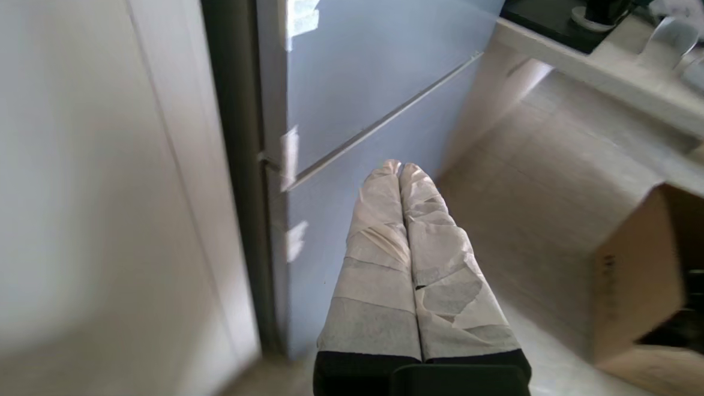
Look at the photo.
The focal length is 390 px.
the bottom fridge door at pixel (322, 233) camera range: 0.751 m
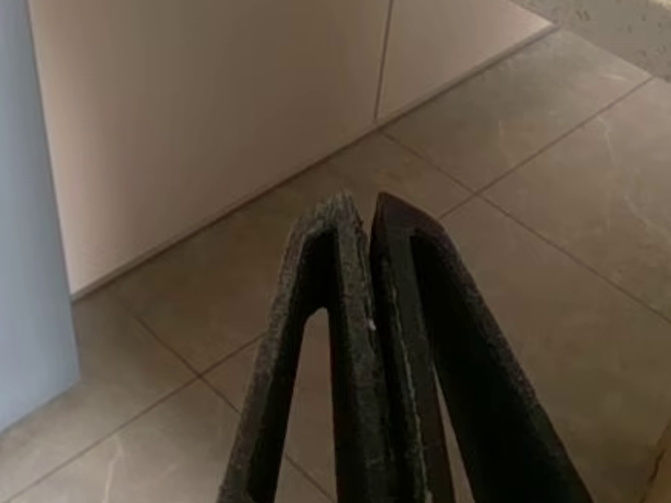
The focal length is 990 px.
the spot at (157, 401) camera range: 1.389 m
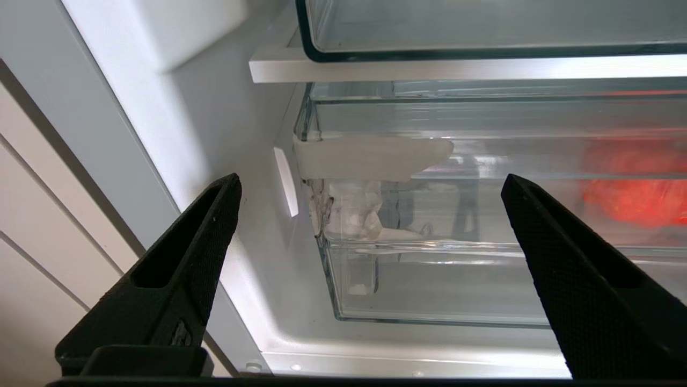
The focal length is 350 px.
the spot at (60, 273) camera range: 0.245 m
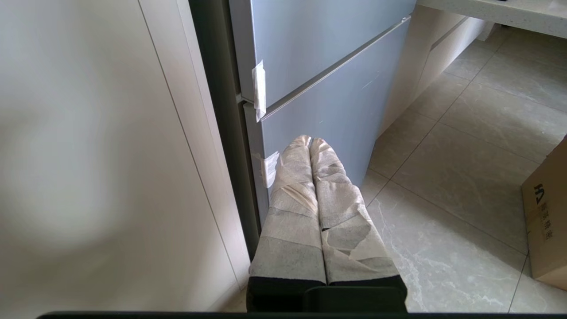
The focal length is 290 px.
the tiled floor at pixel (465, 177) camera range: 1.470 m
